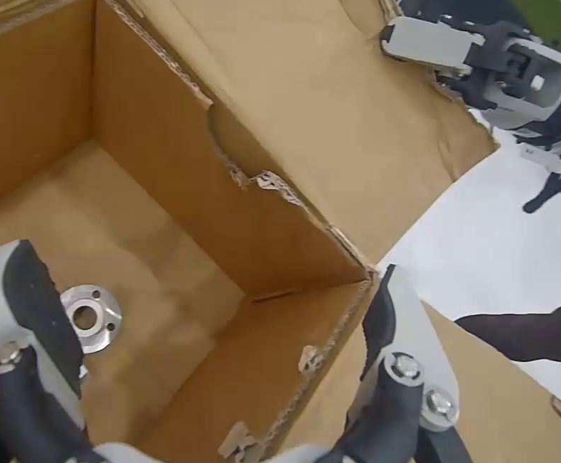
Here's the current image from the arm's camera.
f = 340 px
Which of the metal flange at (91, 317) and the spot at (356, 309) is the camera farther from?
the metal flange at (91, 317)
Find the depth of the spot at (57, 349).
8.2 cm
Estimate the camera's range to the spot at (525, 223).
194.9 cm
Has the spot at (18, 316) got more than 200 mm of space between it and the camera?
no
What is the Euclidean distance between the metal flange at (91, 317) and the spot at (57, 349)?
19.4 cm
